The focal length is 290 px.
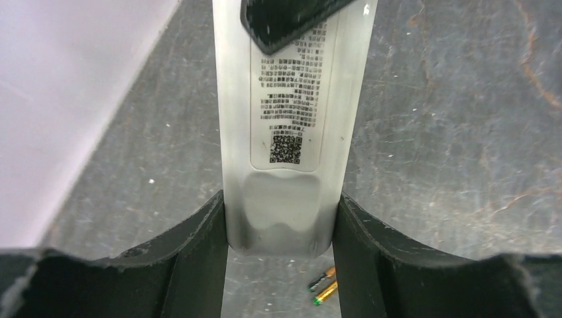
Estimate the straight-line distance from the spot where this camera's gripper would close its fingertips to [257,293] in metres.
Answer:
0.27

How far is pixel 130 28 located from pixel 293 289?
532 millimetres

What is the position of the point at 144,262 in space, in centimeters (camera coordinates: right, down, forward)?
(-3.1, 2.2, 6.3)

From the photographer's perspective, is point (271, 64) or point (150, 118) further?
point (150, 118)

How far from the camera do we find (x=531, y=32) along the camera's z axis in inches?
14.63

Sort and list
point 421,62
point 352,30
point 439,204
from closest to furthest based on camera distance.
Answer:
point 352,30
point 439,204
point 421,62

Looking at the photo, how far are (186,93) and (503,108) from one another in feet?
1.54

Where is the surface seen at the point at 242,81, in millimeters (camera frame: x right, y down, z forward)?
(-14, -25, 90)

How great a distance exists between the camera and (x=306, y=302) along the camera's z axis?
35.2 centimetres

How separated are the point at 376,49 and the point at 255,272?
362 mm

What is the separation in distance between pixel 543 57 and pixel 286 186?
1.423ft

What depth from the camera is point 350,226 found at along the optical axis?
0.10m

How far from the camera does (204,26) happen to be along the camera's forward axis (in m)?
0.53

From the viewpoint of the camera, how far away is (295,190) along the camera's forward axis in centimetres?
11.0

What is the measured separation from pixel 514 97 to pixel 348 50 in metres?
0.38

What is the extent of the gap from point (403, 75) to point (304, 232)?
35.5cm

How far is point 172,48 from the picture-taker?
21.15 inches

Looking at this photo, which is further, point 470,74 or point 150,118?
point 150,118

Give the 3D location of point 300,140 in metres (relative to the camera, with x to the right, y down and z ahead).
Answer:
(0.005, -0.007, 0.099)

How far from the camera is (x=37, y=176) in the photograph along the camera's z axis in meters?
0.48

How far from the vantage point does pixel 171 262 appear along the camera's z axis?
0.07 metres

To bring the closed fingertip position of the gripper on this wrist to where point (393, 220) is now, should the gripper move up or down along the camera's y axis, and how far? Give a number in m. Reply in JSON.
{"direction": "down", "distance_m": 0.056}

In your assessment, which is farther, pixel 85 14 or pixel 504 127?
pixel 85 14

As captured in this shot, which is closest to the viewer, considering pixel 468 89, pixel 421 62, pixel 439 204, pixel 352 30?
pixel 352 30

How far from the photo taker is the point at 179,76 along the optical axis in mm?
512

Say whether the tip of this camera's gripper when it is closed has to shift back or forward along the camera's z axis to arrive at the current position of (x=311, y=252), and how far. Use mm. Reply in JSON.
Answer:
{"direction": "back", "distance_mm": 23}

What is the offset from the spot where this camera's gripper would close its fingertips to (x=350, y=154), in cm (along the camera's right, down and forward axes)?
(9.1, -2.6, 24.0)
